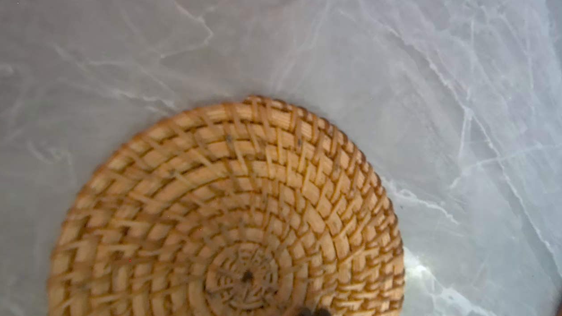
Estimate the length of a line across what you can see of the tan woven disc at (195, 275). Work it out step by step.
True size ~ 10.6 cm
Endpoints: (49, 310), (397, 228)
Size in the image = sqrt((397 - 49)**2 + (310 - 228)**2) = 358 px
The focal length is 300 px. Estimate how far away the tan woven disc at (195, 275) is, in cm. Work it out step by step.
Depth = focal length * true size / size in the image = 300 * 10.6 / 358 = 8.9 cm
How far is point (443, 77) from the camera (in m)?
0.12
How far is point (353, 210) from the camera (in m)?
0.10
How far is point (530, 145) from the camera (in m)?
0.12
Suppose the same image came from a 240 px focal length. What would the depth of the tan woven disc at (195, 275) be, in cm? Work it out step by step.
Depth = focal length * true size / size in the image = 240 * 10.6 / 358 = 7.1 cm
